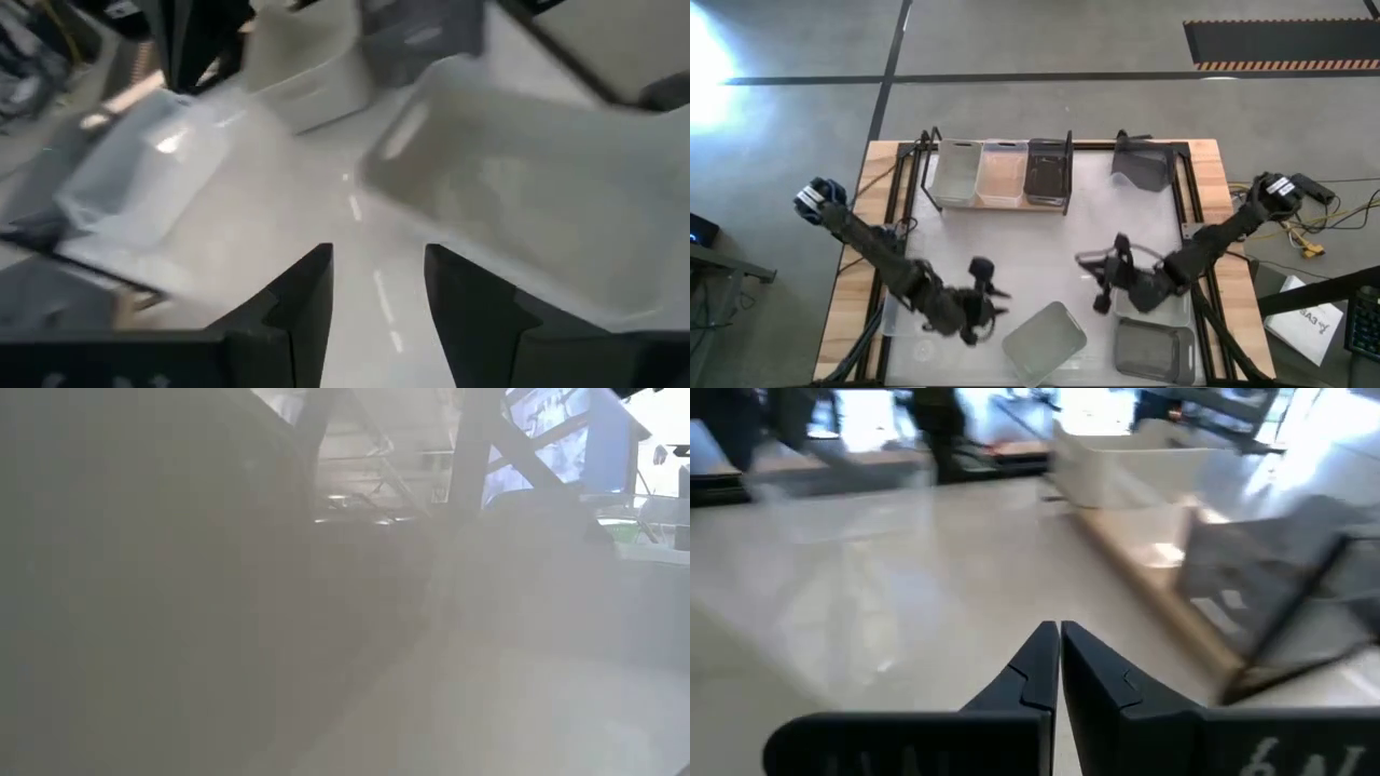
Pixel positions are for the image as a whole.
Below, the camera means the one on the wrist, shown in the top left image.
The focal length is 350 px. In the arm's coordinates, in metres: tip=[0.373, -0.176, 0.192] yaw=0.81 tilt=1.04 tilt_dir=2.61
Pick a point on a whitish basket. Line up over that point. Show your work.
Whitish basket: at (529, 205)
Where the gripper would land: (456, 369)
Error right in the image: about 0.079 m
Error up in the image: about 0.114 m
Image right, in the arm's axes = (cos(yaw), sin(yaw)) = (cos(0.81), sin(0.81)) = (0.689, 0.724)
Image up, in the arm's axes = (-sin(yaw), cos(yaw)) = (-0.724, 0.689)
Move = error right * image right + error up * image up = 0.079 * (0.689, 0.724) + 0.114 * (-0.724, 0.689) = (-0.028, 0.136) m
Target = tip + move = (0.373, -0.176) + (-0.028, 0.136) = (0.345, -0.040) m
Length of the move = sqrt((-0.028)^2 + 0.136^2) = 0.139 m
Lined up before the move (within 0.02 m)? 0.139 >= 0.02, so no
